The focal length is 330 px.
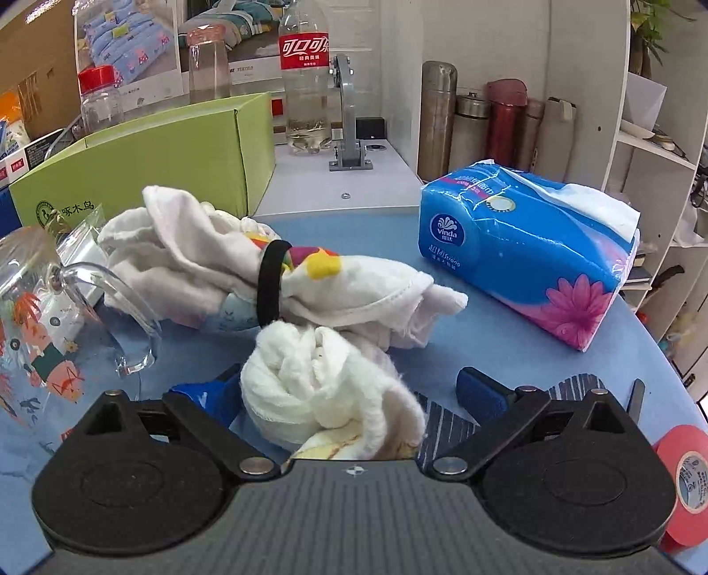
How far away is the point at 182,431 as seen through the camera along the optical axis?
2.74 inches

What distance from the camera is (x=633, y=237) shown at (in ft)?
0.451

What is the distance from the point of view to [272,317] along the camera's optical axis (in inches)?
4.62

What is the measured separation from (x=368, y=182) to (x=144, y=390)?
262mm

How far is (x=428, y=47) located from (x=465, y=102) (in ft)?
0.374

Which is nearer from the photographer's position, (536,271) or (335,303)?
(335,303)

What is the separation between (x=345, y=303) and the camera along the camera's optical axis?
0.116m

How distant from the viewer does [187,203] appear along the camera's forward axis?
4.41 inches

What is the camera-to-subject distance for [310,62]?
0.315 metres

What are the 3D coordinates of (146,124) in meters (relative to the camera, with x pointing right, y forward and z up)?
(-0.258, 0.310, 0.203)

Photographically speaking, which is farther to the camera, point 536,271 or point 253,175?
point 253,175

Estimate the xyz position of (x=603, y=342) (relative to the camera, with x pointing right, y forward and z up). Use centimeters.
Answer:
(15.6, 16.3, -3.4)

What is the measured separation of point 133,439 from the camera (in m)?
0.054

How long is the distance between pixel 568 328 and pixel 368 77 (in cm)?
48.3

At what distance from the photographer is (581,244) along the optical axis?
0.475 ft

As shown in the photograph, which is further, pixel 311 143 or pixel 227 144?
pixel 311 143

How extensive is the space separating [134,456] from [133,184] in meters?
0.246

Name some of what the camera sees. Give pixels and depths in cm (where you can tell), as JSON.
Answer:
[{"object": "striped cloth", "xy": [447, 425], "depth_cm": 13.4}, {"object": "clear glass mug", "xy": [49, 327]}, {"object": "black hair band", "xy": [270, 283]}, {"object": "white rolled towel", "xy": [328, 385]}, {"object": "blue Vinda tissue pack", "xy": [527, 261], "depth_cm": 16.1}]
